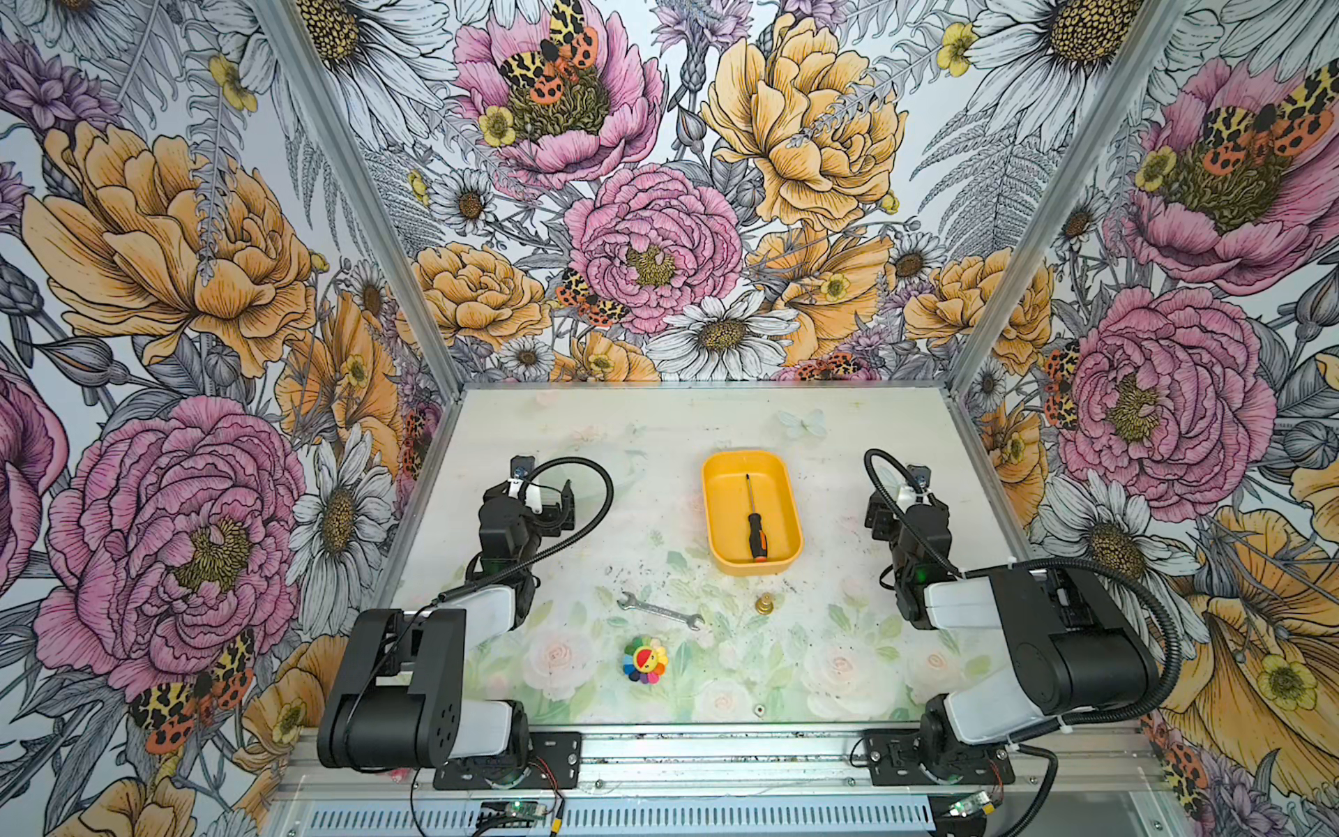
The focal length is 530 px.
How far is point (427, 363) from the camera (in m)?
1.172
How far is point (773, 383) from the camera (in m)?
1.295
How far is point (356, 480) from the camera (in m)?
0.913
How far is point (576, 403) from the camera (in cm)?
122.4
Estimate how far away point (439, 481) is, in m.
1.070
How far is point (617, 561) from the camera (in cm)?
95.6
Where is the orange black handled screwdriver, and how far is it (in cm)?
(759, 545), 94.5 cm
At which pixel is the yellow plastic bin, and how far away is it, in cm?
(774, 489), 105.6 cm
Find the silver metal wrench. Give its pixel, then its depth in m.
(631, 603), 0.904 m
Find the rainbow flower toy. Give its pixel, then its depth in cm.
(644, 655), 83.4 cm
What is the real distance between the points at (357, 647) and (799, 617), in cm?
67.1
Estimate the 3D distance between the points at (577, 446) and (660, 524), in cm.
26.1
